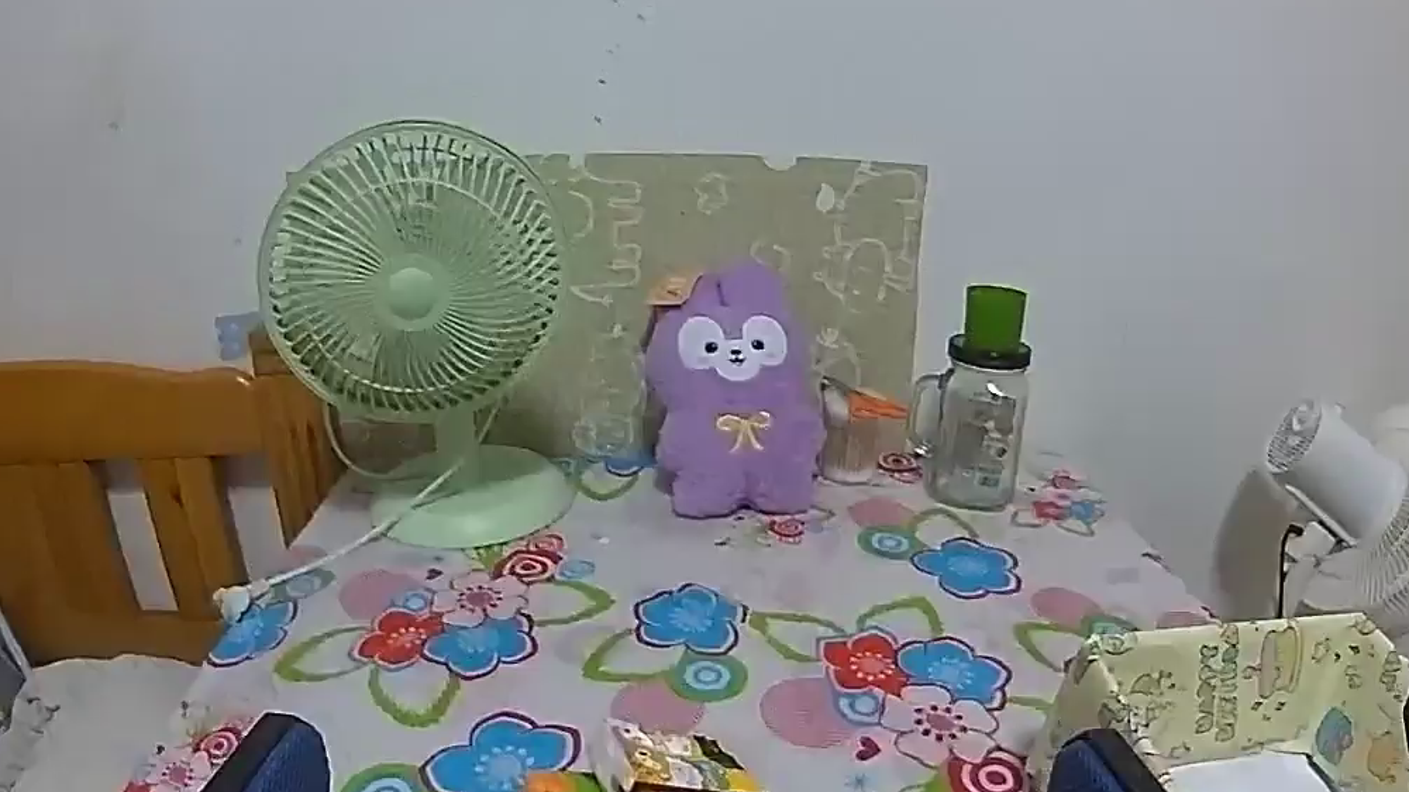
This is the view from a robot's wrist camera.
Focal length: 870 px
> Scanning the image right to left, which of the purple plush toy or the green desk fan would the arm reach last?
The green desk fan
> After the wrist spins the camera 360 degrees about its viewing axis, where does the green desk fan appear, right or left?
Left
